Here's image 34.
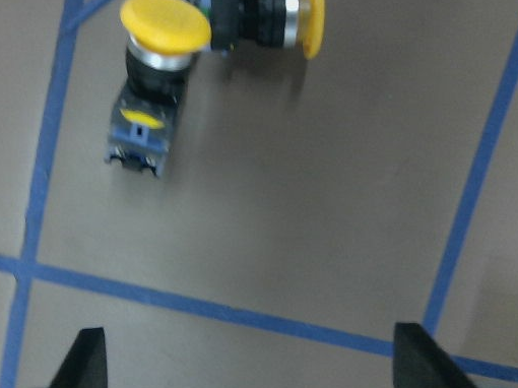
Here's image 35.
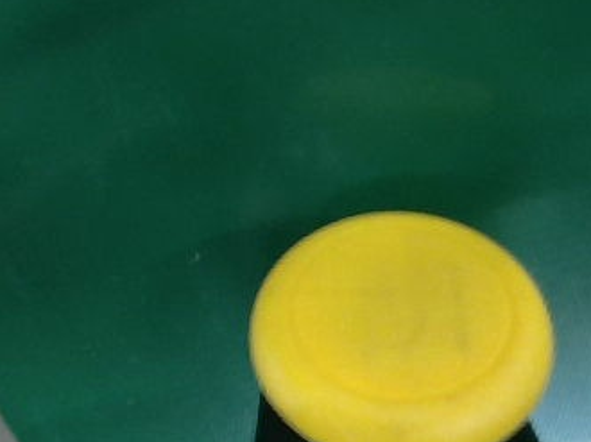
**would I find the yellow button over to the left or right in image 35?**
Right.

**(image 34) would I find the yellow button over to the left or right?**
Left.

